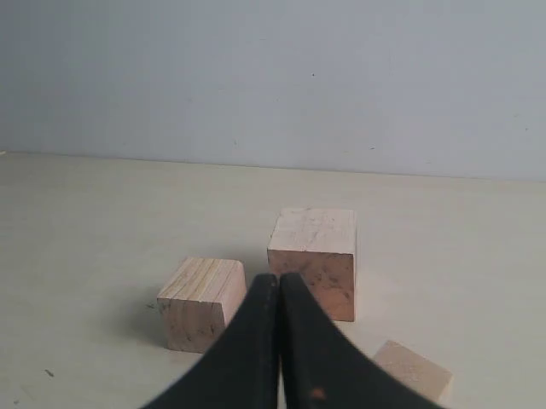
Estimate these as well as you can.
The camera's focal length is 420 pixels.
Using depth, how far is the spot at column 93, row 49 from the largest cube seen at column 313, row 260?
a) 404 millimetres
b) 628 millimetres
-> b) 628 millimetres
Given the smallest cube seen at column 412, row 370 and the spot at column 108, row 57, return the one farther from the camera.
a) the smallest cube seen at column 412, row 370
b) the spot at column 108, row 57
-> b) the spot at column 108, row 57
How far is the spot at column 143, row 277 from the spot at column 441, row 346?
a) 156 millimetres
b) 326 millimetres
-> b) 326 millimetres
What distance separates the largest cube seen at column 313, row 260 from the camera?
a) 376 millimetres
b) 685 millimetres
c) 207 millimetres
-> a) 376 millimetres
